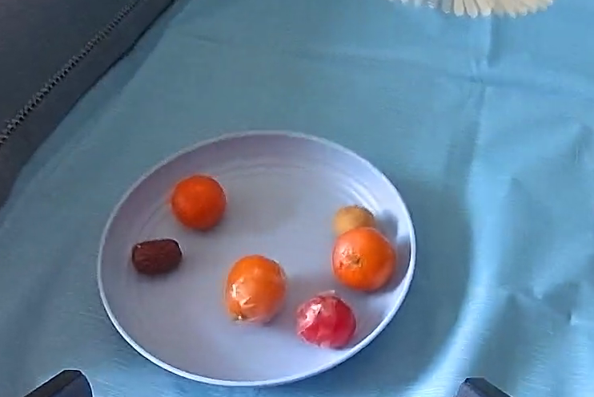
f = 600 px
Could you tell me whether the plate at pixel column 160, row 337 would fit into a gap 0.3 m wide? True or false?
true
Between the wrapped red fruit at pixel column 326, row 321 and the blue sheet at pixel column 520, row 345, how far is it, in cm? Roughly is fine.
approx. 11 cm
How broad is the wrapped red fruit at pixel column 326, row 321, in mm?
approx. 33 mm
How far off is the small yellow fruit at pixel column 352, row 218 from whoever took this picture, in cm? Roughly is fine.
approx. 37 cm
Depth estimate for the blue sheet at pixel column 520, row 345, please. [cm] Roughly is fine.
approx. 32 cm
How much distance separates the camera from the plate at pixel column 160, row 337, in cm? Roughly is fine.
approx. 35 cm
